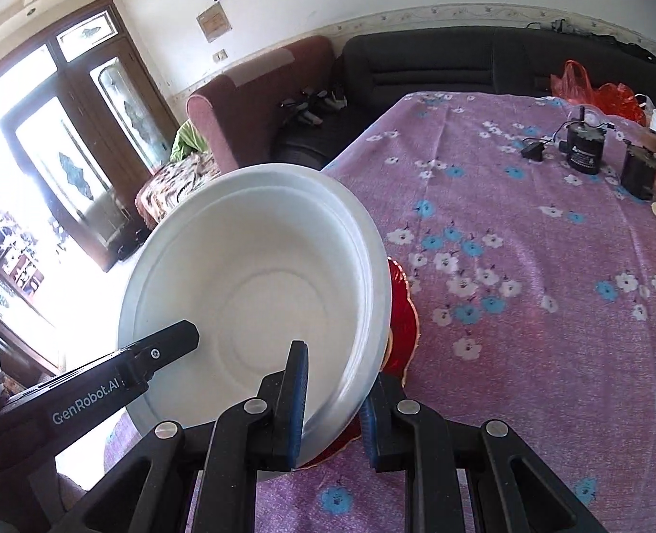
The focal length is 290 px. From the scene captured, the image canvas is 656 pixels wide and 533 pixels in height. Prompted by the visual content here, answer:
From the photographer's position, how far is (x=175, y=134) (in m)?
2.732

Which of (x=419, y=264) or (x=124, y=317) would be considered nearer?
(x=124, y=317)

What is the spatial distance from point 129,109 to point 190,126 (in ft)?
3.157

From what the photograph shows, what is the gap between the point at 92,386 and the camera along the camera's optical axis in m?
0.066

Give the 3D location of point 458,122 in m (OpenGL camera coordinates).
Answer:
(0.228, 0.254, -0.435)

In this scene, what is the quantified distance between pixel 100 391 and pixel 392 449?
9.2cm

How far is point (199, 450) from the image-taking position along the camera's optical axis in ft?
0.205

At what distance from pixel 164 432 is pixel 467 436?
8.4 centimetres

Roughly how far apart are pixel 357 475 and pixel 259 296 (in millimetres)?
135

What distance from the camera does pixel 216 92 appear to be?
39.11 inches

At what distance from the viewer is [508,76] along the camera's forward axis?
2.974ft

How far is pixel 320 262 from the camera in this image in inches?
6.19

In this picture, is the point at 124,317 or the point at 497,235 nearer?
the point at 124,317

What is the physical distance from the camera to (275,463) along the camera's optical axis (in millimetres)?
64

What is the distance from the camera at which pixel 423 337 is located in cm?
21.6

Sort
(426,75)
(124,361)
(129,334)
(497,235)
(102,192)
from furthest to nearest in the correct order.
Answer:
1. (102,192)
2. (426,75)
3. (497,235)
4. (129,334)
5. (124,361)

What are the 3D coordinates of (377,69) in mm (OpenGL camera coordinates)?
(257, 1025, -1261)
